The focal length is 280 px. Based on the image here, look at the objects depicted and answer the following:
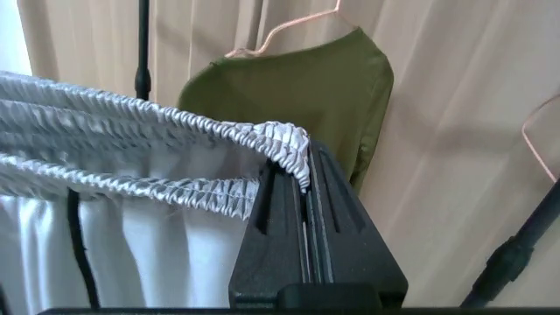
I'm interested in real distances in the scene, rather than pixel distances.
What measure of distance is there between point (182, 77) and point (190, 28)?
0.421 feet

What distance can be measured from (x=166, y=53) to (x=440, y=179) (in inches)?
27.54

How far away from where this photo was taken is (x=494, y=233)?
1.880ft

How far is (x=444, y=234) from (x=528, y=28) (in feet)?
1.35

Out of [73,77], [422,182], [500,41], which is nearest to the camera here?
[500,41]

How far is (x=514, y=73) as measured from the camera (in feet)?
1.49

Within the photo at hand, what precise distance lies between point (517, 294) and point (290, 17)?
749mm

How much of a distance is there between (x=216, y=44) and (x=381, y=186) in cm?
49.4

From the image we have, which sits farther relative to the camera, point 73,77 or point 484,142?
point 73,77

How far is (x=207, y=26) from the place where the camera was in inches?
25.00

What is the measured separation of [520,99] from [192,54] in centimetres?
66.5

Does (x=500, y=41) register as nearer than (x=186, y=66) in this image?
Yes

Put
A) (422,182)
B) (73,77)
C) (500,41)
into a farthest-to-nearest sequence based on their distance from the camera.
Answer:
1. (73,77)
2. (422,182)
3. (500,41)

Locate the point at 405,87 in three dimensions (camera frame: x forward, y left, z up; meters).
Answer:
(0.528, -0.232, 0.133)

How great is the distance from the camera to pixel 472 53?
1.529ft

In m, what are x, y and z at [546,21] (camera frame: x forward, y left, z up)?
(0.415, -0.389, 0.201)

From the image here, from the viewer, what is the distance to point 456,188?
0.57m

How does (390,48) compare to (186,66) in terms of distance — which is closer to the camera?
(390,48)

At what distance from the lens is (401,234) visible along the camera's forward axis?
2.176 feet

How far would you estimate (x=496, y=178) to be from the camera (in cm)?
53.3

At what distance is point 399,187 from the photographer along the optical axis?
24.30 inches

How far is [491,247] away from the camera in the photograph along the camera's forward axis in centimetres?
58.4

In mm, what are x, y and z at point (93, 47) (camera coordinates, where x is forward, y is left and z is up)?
(807, 544, 320)
